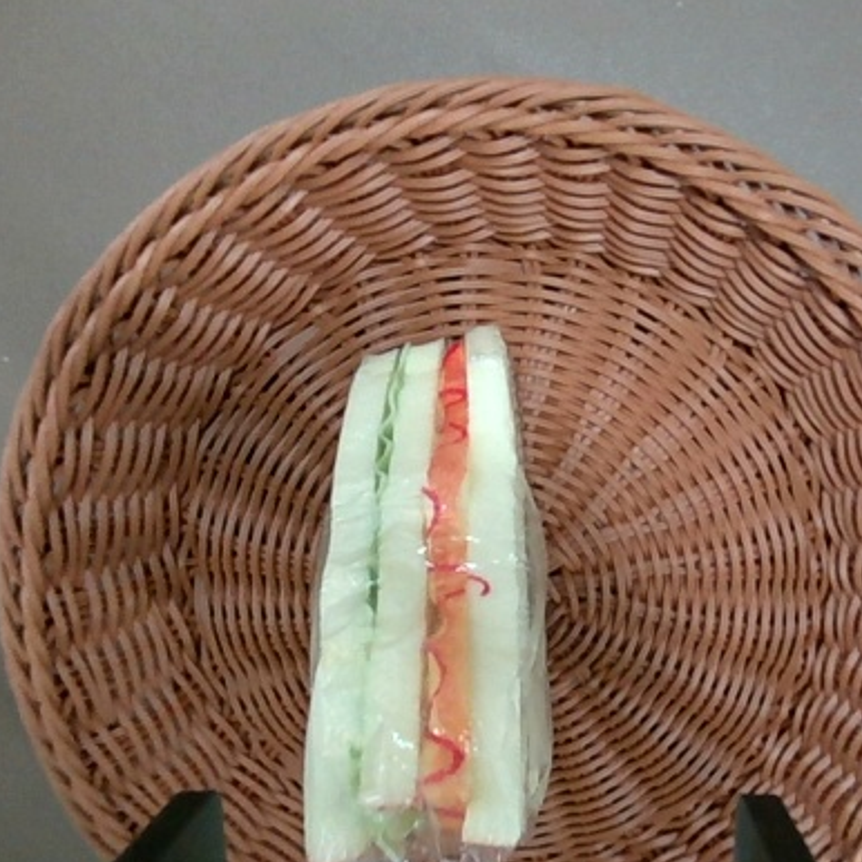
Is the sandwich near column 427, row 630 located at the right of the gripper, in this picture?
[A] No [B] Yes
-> [A]
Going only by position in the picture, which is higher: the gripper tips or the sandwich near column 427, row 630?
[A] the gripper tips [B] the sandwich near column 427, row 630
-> [B]
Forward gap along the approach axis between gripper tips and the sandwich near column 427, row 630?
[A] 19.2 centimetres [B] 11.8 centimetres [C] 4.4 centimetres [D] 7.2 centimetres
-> [C]
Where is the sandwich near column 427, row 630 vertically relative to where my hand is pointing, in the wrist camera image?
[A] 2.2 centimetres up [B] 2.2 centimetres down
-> [A]
